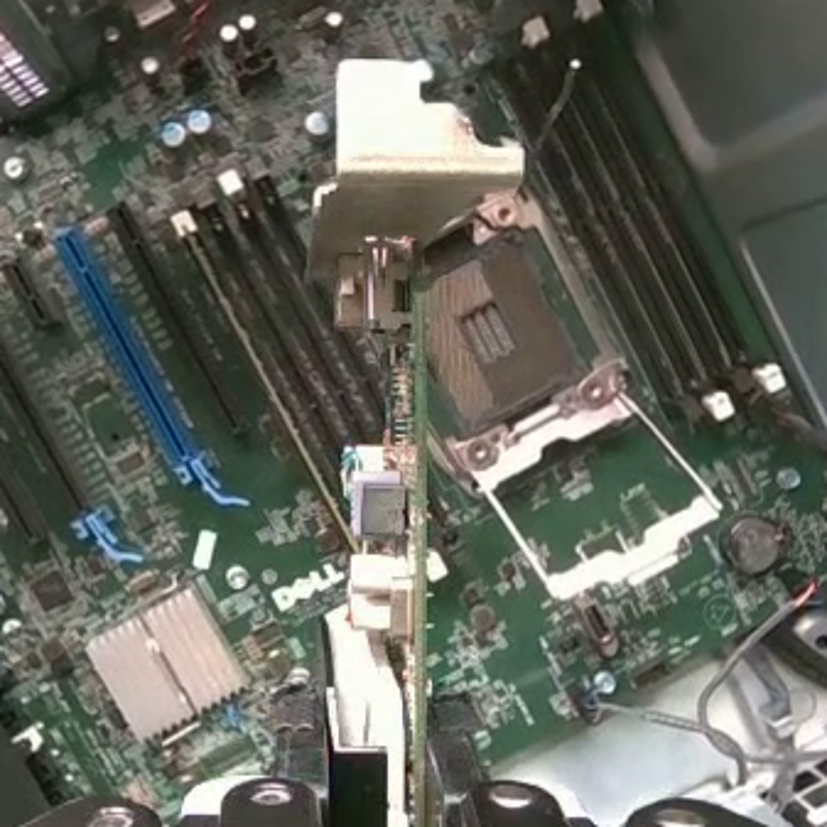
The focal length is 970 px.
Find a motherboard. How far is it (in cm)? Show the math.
Position in the image: (87, 320)
Endpoints: (106, 34), (523, 751)
Apparent span = sqrt((523 - 106)^2 + (751 - 34)^2) = 829 px
Physical span: about 29.7 cm
Depth = focal length * physical span / apparent span = 970 * 29.7 / 829 = 34.8 cm
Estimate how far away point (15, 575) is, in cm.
34.8
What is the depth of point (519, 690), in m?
0.357
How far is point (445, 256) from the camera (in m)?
0.343
